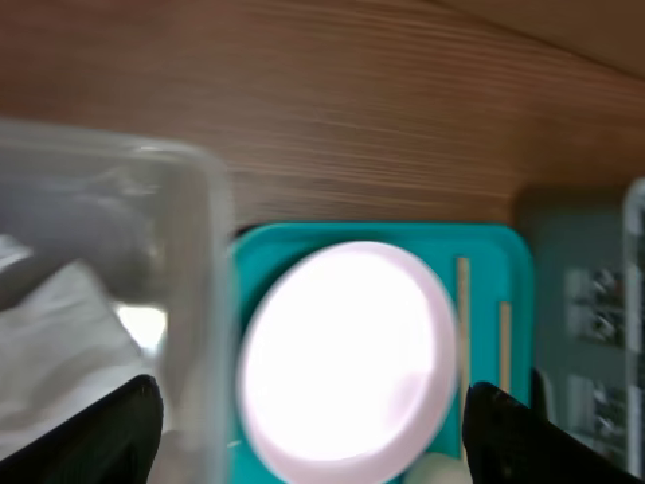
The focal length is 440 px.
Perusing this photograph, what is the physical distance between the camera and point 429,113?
0.374 metres

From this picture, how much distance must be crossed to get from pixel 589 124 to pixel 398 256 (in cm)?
30.6

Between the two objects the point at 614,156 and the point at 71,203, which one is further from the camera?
the point at 614,156

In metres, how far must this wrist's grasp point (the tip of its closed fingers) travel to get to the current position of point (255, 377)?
0.218

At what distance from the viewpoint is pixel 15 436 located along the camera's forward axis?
0.198 meters

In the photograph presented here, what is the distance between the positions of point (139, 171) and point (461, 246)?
0.892ft

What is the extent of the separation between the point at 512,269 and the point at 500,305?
0.037m

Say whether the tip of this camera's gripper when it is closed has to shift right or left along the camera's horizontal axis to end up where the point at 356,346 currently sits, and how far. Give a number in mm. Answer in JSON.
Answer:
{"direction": "right", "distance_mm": 29}

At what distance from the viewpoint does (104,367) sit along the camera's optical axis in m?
0.230

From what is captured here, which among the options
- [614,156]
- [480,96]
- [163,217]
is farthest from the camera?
[614,156]

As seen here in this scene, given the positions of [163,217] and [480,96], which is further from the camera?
[480,96]

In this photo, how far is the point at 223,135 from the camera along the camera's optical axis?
294mm

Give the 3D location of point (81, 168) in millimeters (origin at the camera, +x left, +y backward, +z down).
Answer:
(140, -250, -43)

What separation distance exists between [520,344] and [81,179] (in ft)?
1.294

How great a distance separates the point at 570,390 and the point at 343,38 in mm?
359

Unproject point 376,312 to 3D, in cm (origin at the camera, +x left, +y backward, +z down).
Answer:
(-4.3, -34.8, 5.6)

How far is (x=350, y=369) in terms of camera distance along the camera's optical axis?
339 mm

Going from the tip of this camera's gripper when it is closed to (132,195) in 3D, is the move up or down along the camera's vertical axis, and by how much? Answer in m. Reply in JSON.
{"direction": "up", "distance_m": 0.062}

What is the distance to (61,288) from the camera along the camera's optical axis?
227mm

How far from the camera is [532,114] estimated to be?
435 millimetres

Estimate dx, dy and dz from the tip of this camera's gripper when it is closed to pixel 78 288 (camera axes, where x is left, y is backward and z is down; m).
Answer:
(0.130, -0.138, -0.009)

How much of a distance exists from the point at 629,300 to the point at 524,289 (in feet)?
0.286

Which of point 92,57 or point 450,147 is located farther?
point 450,147

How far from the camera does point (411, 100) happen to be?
0.365 metres

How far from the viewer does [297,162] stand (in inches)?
12.57

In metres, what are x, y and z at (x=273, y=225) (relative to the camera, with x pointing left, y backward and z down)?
(0.033, -0.296, -0.011)

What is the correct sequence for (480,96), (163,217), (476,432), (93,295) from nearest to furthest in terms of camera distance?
(476,432), (93,295), (163,217), (480,96)
